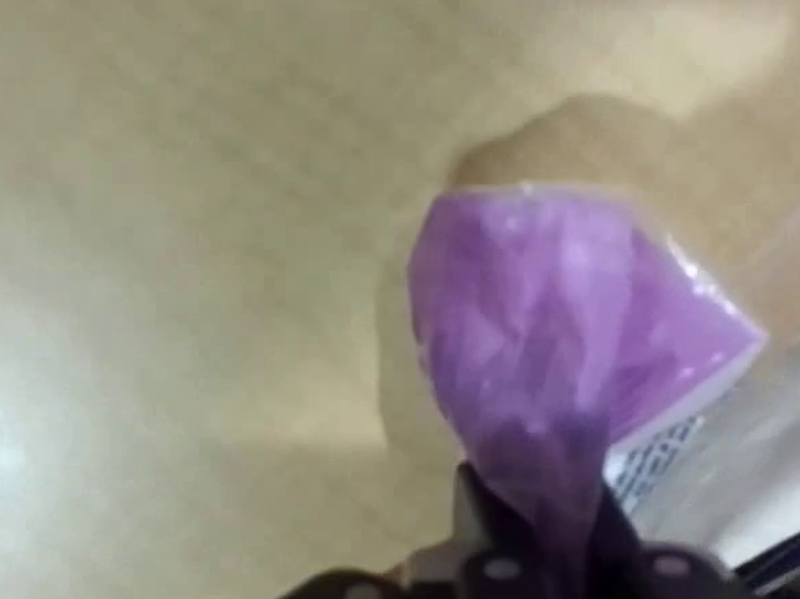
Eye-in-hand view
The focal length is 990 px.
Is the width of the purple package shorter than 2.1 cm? no
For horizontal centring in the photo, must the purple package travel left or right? left
